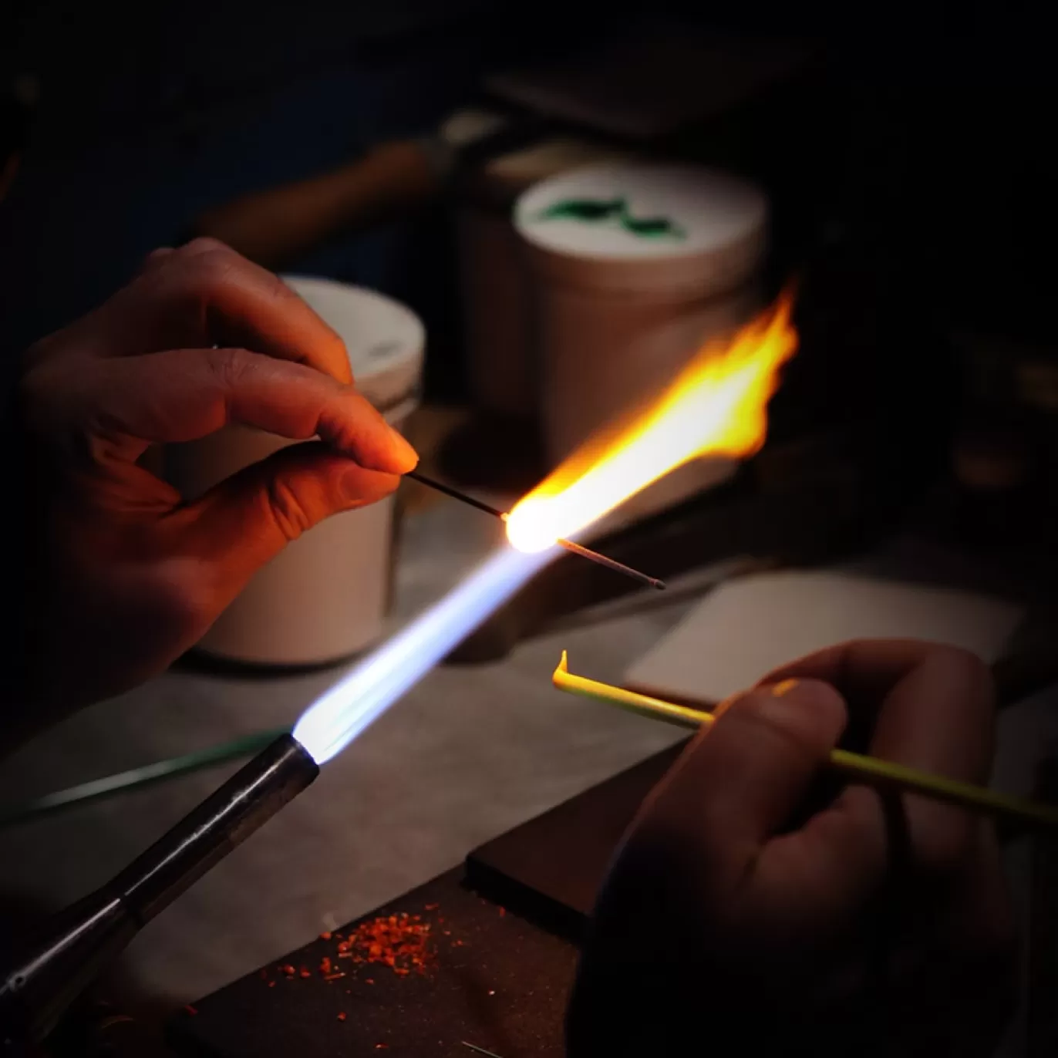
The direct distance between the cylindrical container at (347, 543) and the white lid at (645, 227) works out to 16.4 cm.
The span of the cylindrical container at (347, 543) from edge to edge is 7.5 cm.
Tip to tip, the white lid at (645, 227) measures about 8.9 cm.
